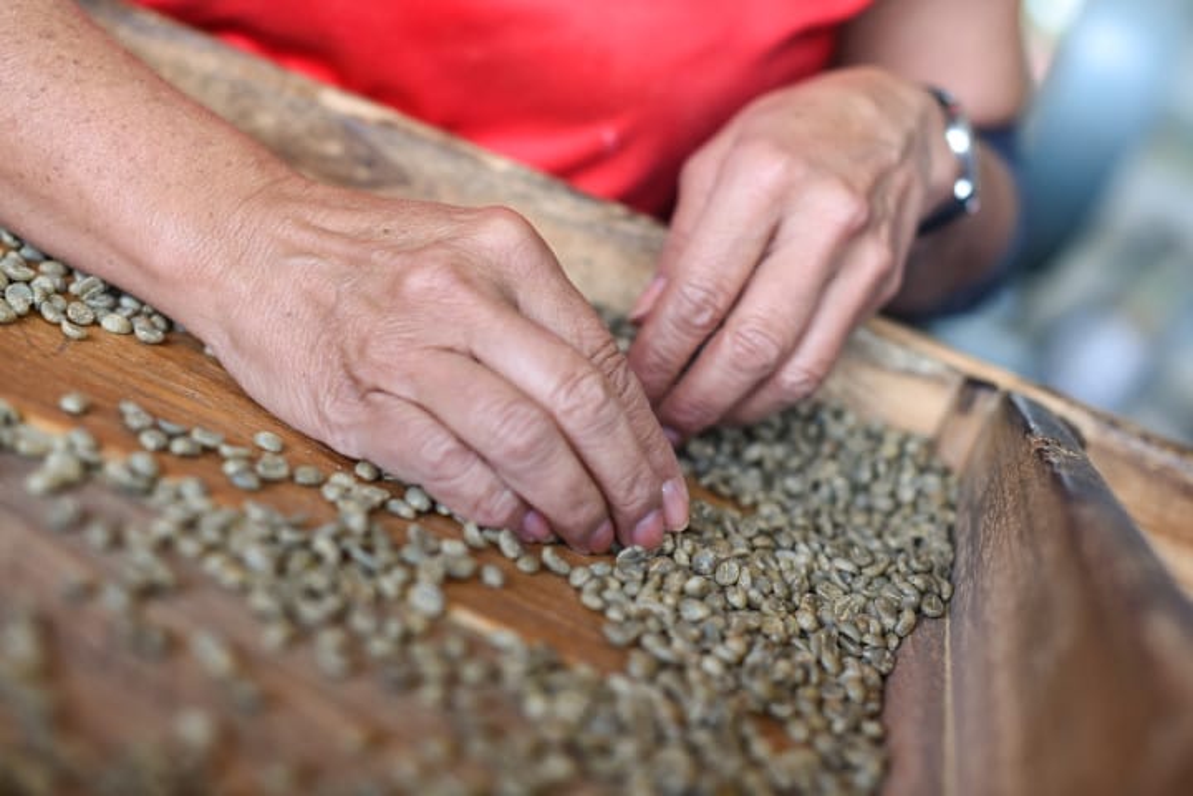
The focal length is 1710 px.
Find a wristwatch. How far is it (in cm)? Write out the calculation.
Position in the image: (965, 160)
Edges: (953, 219), (955, 98)
Span in pixels = √((955 − 953)² + (219 − 98)²) = 121 px
Real span ≈ 4.3 cm
Distance = focal length × real span ÷ span in pixels = 1710 × 4.3 ÷ 121 = 60.8 cm
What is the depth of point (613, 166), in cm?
66.4
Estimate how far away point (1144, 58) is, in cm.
85.8
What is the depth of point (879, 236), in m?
0.541
